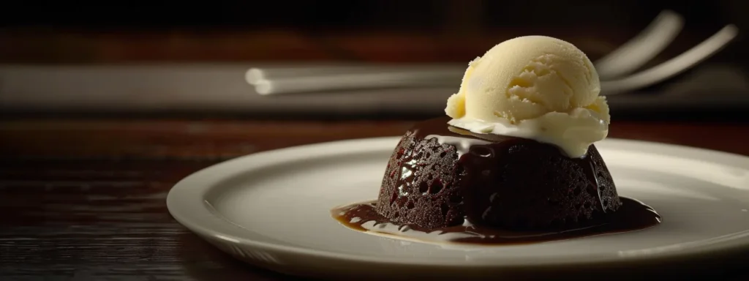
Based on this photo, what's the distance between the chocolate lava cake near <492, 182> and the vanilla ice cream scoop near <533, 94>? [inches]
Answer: About 1.2 inches.
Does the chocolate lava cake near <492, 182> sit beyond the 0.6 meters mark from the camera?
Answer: no
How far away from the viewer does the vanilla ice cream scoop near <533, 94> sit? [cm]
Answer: Somewhere near 36.3 centimeters.
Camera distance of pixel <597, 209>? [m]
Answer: Depth: 0.368 meters.
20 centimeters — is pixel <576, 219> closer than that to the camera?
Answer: no
